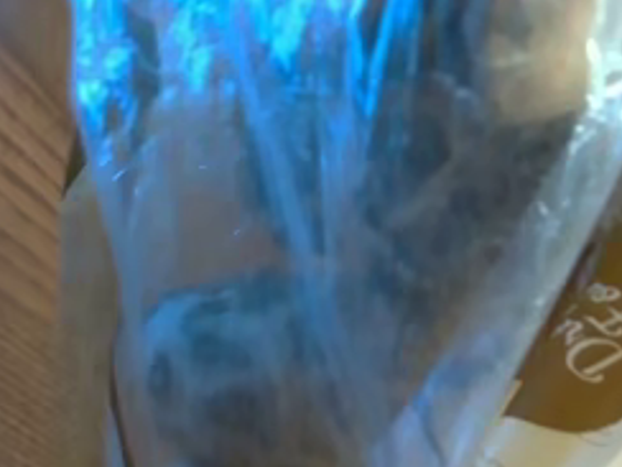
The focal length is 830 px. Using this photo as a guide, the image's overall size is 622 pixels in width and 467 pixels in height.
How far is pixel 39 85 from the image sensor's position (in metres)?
0.29

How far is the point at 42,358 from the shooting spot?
28.4 centimetres

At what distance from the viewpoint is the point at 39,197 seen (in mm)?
285

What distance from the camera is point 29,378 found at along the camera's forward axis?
277mm

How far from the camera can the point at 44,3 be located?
0.28 m
